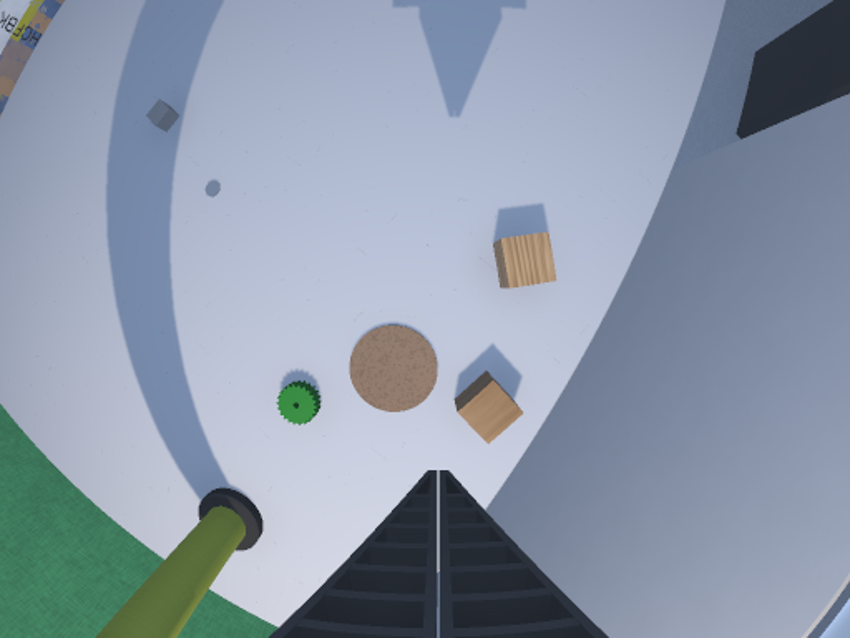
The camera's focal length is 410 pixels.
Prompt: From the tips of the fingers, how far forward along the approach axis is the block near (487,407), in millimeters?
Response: 253 millimetres

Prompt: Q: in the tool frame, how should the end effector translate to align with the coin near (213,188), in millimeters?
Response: left 262 millimetres, up 201 millimetres

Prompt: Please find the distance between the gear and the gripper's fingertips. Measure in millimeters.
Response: 314 millimetres

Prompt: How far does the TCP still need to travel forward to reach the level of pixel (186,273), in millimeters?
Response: 288 millimetres

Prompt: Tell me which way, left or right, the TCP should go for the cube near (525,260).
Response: right

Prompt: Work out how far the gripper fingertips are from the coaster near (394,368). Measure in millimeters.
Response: 297 millimetres

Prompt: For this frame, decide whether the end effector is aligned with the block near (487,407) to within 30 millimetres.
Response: no

